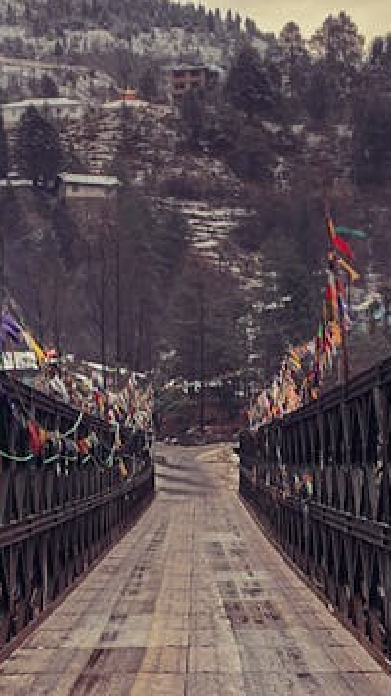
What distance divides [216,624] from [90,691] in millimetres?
5563

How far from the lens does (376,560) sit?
15.5 metres

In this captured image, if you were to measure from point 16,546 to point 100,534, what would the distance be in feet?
48.6

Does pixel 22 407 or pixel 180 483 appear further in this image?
pixel 180 483

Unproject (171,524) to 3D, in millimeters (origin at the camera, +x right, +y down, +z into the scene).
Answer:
(-1042, 7571, 44192)

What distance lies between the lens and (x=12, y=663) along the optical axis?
1426 cm

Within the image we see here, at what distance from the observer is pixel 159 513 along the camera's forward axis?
5215 centimetres

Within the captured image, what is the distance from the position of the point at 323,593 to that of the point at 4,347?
8.98 m

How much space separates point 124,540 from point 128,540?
142mm

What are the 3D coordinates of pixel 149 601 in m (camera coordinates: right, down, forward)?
(-0.94, 5.21, 21.11)

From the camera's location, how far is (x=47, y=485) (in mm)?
19861

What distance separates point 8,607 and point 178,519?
32656 millimetres

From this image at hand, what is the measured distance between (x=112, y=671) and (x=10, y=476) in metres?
3.57

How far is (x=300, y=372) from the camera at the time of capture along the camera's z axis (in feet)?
159

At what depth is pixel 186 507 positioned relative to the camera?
56839 mm

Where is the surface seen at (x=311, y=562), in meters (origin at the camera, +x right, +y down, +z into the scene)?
(2.70, 4.97, 23.95)

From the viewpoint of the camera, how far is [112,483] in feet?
112

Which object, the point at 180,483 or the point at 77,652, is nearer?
the point at 77,652

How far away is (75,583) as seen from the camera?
23.9 metres

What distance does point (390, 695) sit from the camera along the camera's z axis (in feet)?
39.7
